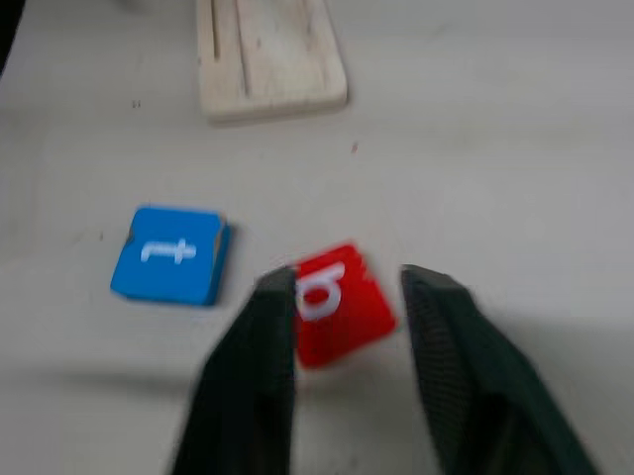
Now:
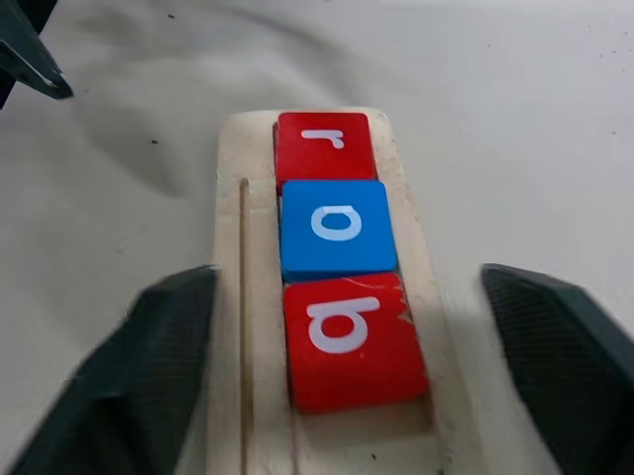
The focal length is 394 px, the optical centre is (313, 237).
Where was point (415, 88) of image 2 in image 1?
out of view
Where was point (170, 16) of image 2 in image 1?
out of view
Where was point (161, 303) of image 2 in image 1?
on the gripper
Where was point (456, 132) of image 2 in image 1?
out of view
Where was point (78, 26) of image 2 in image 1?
out of view
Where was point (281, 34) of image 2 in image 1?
out of view
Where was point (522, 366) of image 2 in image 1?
on the gripper
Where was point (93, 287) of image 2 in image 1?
out of view
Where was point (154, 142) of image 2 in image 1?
out of view
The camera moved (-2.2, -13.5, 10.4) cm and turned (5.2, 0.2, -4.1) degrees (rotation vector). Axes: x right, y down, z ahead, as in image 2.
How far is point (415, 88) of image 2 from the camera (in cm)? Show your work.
Same point in image 1: out of view, so can't triangulate
Depth by eye ≈ 16.0 cm
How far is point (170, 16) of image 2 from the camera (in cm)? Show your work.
Same point in image 1: out of view, so can't triangulate
Depth by eye ≈ 18.0 cm
